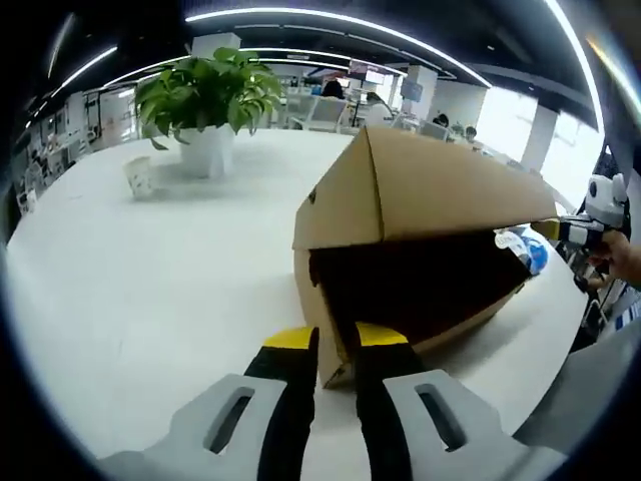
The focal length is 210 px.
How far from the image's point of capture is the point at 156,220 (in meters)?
0.291

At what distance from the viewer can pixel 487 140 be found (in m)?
3.788

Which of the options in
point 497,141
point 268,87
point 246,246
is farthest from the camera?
point 497,141

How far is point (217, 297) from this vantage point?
21.5 cm

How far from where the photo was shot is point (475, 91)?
12.463 ft

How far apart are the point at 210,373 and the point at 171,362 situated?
1.83 inches

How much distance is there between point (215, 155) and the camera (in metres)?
0.414

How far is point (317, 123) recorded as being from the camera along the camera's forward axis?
7.096 ft

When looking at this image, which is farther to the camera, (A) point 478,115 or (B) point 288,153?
(A) point 478,115

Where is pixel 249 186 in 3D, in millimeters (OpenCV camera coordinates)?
(-171, -97, 425)

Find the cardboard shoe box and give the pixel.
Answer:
(421,251)

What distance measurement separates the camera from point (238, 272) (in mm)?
250

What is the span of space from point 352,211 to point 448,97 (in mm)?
7026

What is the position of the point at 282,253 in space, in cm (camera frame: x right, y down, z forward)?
(-6.5, 2.9, 29.1)

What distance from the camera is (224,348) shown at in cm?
17.0

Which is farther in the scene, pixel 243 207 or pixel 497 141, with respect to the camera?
pixel 497 141

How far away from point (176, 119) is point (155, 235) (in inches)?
9.29

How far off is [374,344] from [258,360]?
0.051 meters
